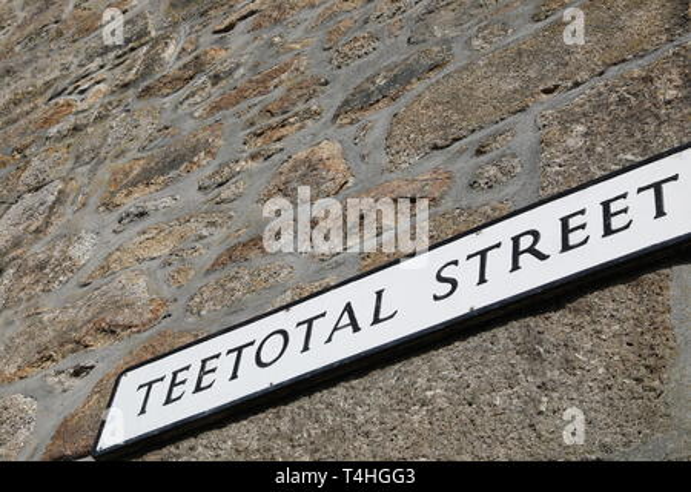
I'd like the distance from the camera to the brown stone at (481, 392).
About 2.71 metres from the camera.

